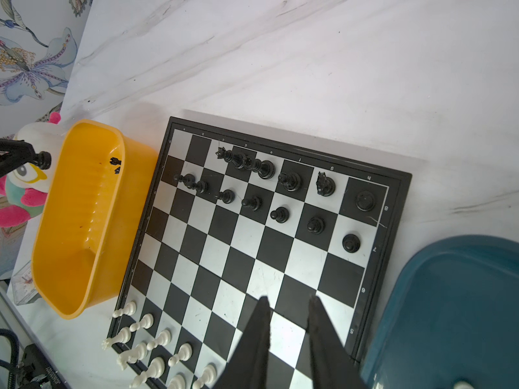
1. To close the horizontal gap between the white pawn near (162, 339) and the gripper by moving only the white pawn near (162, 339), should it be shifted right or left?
Right
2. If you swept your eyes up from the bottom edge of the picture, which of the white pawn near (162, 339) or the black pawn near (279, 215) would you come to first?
The white pawn
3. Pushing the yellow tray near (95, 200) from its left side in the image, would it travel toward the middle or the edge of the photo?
The middle
